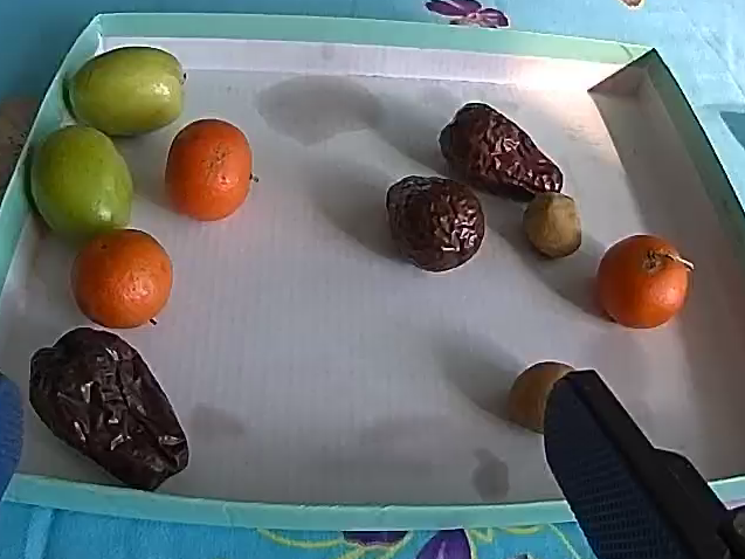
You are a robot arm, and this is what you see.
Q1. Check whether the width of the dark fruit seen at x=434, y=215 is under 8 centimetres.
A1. Yes

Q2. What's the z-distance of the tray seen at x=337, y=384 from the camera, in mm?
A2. 235 millimetres

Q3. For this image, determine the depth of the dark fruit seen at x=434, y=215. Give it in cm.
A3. 24.8 centimetres

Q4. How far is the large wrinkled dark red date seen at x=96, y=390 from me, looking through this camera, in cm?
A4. 20.0 centimetres

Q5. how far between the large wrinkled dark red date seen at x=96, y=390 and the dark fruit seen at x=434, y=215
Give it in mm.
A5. 128 millimetres

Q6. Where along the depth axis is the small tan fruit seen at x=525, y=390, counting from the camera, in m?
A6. 0.215 metres

